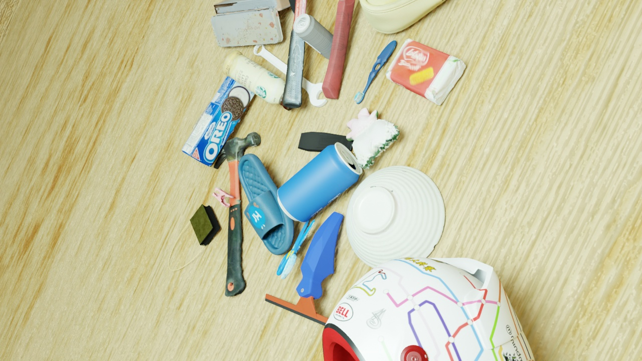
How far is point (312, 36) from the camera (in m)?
0.858
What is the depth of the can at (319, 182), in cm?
81.2
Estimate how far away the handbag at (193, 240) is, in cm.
102.1
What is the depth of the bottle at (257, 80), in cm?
93.7
